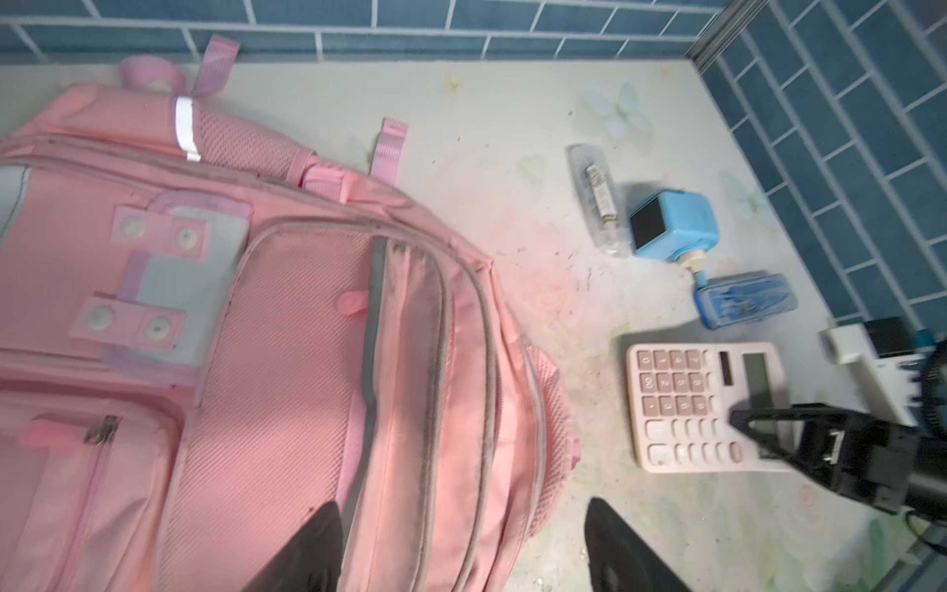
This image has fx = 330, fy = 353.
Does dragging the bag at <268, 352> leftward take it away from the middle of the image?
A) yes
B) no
A)
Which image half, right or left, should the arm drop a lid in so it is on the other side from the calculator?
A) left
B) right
A)
